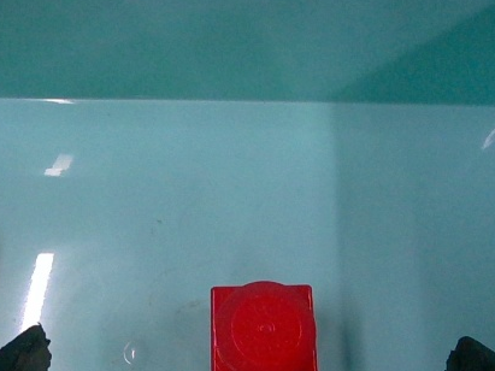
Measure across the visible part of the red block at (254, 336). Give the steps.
Real span ~ 2.8 cm
Edge pixels: (212, 337), (315, 335)
Span in pixels = sqrt((315 - 212)**2 + (337 - 335)**2) = 103 px
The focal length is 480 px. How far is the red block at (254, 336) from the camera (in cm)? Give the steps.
Distance from the camera = focal length * real span / span in pixels = 480 * 2.8 / 103 = 13.0 cm
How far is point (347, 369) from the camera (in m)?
0.180
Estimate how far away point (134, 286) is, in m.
0.196
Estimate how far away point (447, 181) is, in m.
0.202
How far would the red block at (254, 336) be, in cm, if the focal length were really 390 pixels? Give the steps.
Distance from the camera = focal length * real span / span in pixels = 390 * 2.8 / 103 = 10.6 cm
